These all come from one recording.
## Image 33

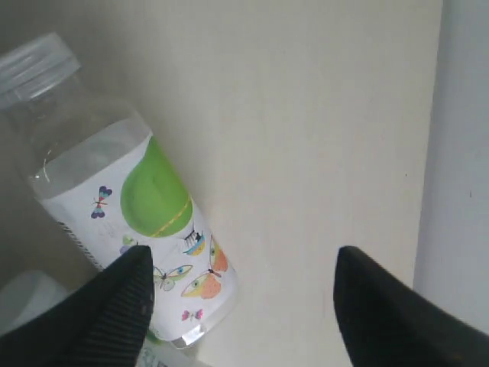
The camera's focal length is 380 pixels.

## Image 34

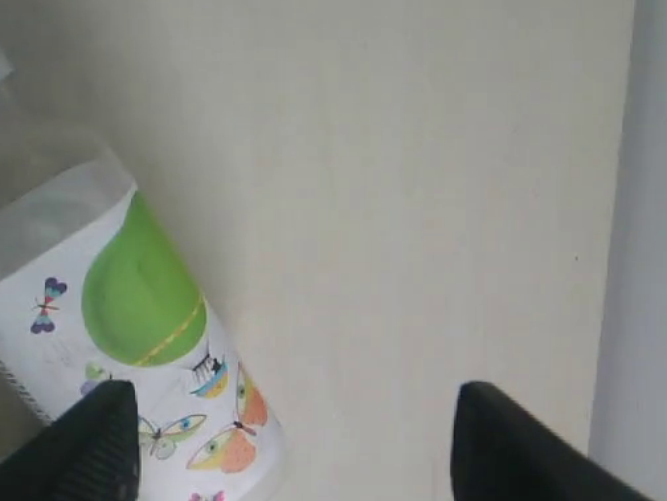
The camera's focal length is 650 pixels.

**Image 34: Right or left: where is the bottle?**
left

